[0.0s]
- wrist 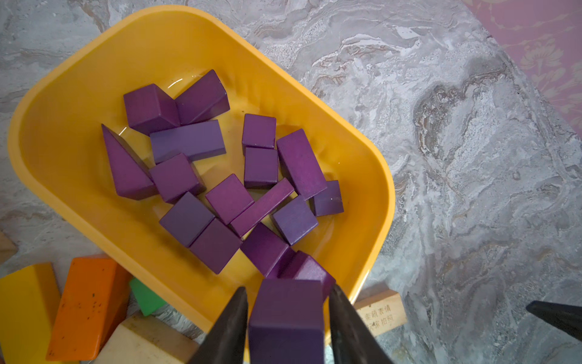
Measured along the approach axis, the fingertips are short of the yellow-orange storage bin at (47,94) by 8 centimeters.
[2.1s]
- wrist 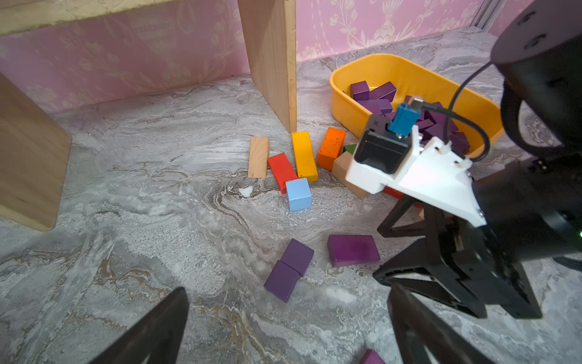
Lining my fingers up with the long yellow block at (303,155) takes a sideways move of 2 centimeters to the right.
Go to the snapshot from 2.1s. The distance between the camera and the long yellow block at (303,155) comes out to 32 centimeters.
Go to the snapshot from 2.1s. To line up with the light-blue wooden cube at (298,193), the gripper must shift right.
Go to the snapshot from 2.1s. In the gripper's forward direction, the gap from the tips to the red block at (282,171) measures 22 centimeters.
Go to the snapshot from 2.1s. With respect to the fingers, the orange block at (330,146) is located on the right.
